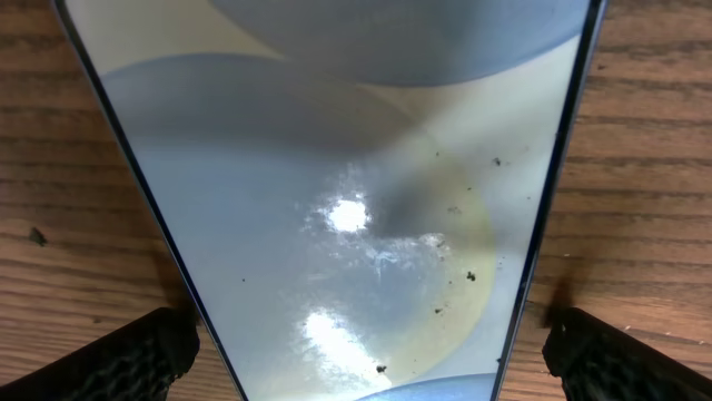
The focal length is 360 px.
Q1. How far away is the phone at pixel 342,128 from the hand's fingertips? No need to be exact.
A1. roughly 6 centimeters

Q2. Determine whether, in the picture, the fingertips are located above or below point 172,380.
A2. above

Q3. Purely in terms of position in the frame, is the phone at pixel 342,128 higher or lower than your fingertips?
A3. higher

